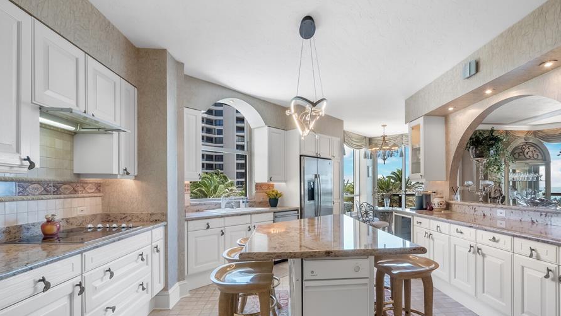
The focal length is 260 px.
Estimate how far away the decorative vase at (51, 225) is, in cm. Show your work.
Edges: (50, 214), (50, 237)
Actual size ≈ 18.4 cm
Size in pixels = 237 − 214 = 23 px
Distance from the camera = focal length × actual size / size in pixels = 260 × 18.4 / 23 = 208.0 cm
